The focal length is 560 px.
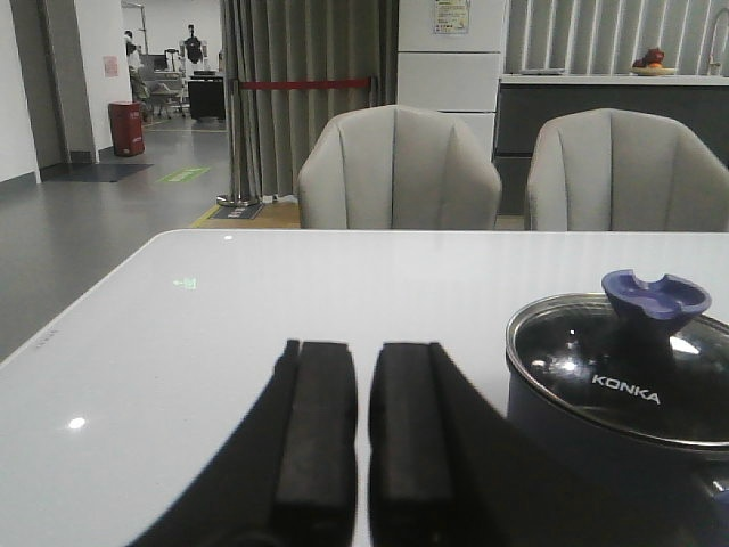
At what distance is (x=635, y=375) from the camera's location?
317mm

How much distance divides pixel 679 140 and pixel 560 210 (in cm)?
31.6

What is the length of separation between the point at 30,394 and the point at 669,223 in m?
1.317

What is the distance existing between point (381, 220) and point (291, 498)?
1322mm

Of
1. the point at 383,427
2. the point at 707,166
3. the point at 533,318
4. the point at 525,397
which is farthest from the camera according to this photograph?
the point at 707,166

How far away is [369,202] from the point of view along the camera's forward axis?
4.509 feet

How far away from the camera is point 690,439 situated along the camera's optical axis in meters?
0.279

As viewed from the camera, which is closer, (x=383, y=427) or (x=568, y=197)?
(x=383, y=427)

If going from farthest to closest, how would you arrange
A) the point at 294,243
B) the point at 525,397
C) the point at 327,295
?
1. the point at 294,243
2. the point at 327,295
3. the point at 525,397

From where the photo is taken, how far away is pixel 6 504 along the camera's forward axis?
0.357m

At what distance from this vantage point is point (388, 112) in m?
1.392

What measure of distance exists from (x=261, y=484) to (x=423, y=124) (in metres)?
1.348

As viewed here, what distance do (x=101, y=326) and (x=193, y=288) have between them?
0.122 metres

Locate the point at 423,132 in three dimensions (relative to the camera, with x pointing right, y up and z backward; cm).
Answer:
(14.1, 28.2, -136.6)

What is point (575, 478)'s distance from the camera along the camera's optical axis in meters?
0.077

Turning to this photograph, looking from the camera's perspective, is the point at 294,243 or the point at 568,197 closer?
the point at 294,243

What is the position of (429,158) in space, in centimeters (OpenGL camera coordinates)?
(15.7, 21.7, -135.8)

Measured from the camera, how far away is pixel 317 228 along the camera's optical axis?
1299mm

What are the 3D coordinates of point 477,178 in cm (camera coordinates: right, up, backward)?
(26.0, 16.2, -129.2)

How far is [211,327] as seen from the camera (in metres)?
0.589

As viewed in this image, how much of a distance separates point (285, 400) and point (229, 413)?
0.384 m

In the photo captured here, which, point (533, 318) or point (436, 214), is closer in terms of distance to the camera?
point (533, 318)

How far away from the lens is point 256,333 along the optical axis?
0.579 meters
